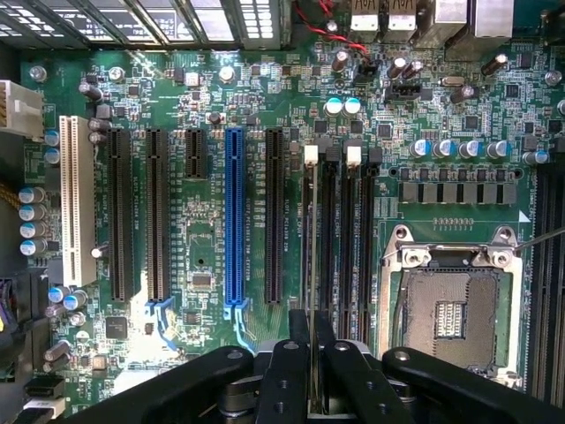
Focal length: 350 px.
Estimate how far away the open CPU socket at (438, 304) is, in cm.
19.0
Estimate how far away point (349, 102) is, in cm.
17.3
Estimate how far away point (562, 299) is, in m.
0.183
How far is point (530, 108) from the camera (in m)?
0.181
